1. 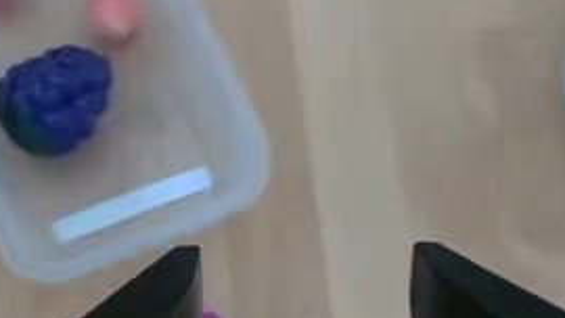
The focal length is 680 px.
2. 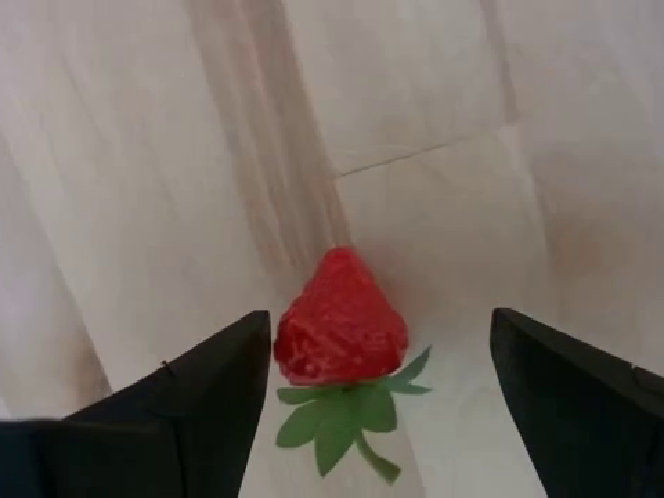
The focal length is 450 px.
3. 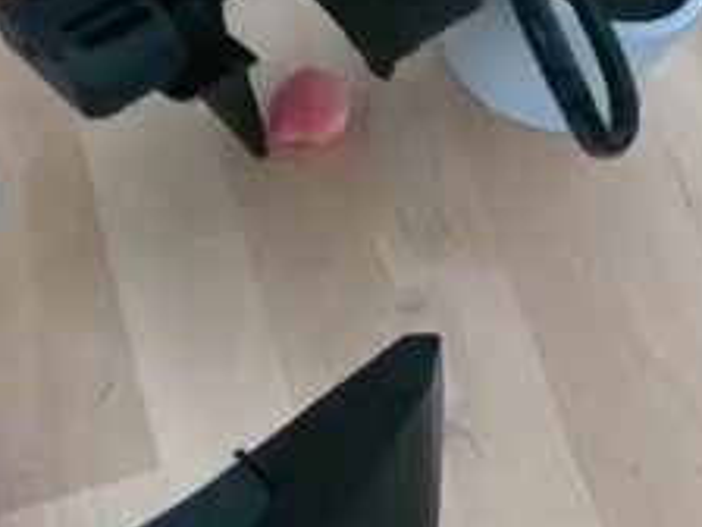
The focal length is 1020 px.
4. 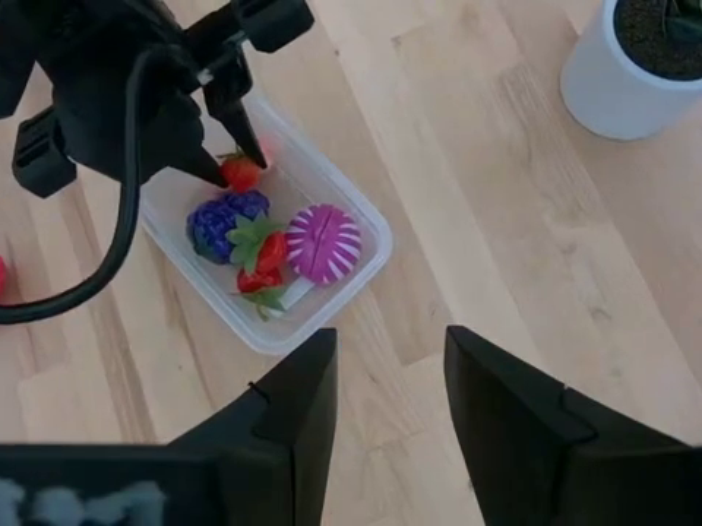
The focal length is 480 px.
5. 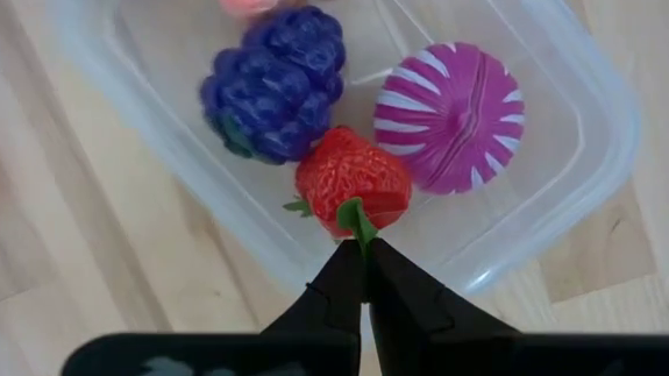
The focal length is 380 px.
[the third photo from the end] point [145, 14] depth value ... 297 mm
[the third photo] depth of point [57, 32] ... 291 mm
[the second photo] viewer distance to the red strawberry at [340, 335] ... 99 mm
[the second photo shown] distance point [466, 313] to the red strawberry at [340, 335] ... 38 mm
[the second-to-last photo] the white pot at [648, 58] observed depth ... 303 mm
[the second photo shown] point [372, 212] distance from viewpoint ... 115 mm
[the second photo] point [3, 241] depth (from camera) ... 143 mm
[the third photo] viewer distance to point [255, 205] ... 383 mm
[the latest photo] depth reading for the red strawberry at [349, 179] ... 118 mm
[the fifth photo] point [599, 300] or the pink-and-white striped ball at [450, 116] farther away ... Point [599, 300]
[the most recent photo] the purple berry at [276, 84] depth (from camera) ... 127 mm
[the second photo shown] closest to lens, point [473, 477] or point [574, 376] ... Point [574, 376]
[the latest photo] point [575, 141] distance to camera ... 166 mm
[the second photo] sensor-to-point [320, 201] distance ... 117 mm
